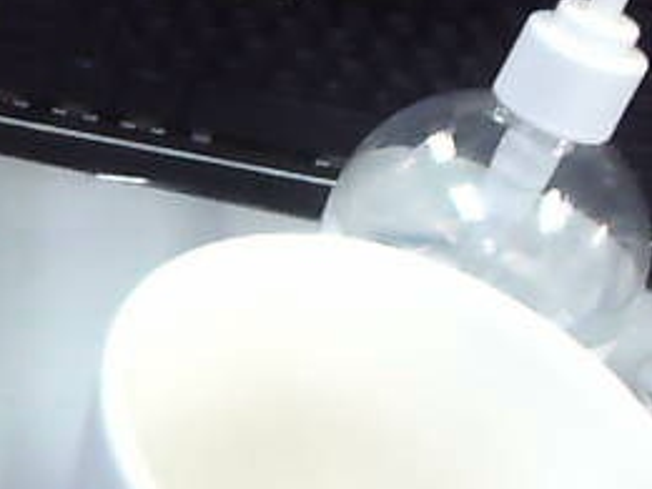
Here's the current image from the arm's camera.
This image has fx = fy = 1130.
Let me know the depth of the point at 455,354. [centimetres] Depth: 17.8cm.
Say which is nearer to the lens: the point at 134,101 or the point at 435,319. The point at 435,319.
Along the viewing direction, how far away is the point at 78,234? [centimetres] It's about 36.6cm away.
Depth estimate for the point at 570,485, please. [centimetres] 17.4cm, roughly.
